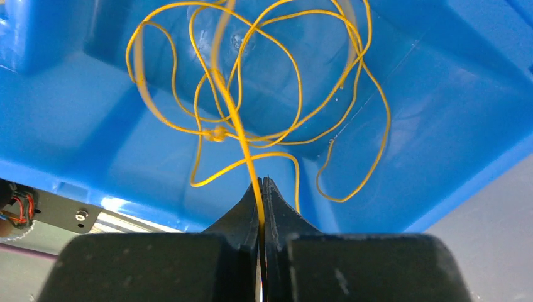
how far ahead of the gripper tips is the orange knot at (x=215, y=135) along its axis
In centimeters, please. Tell me briefly. Around 5.4 centimeters to go.
What distance separates the blue bin at (x=89, y=149) from the camera? In centimeters, please. Tell me briefly. About 13.3 centimeters.
Could you tell me how far to the left or right the blue bin at (x=89, y=149) is from the fingers? In centimeters, please. Tell me briefly. 8.5 centimeters left.
Is the gripper's aim off the orange knot at (x=215, y=135) by no more than 2.6 centimeters? No.
